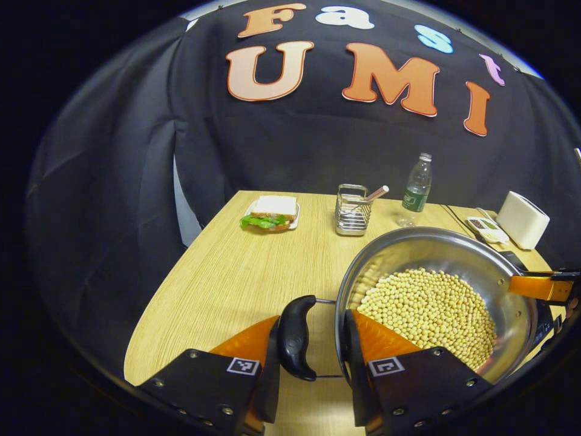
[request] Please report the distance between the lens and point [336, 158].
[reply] roughly 64.0 cm
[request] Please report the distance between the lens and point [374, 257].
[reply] roughly 19.3 cm
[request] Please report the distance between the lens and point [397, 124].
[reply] roughly 51.3 cm
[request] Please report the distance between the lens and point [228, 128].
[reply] roughly 63.9 cm
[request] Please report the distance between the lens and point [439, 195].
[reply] roughly 61.7 cm
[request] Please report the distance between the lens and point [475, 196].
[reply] roughly 55.6 cm
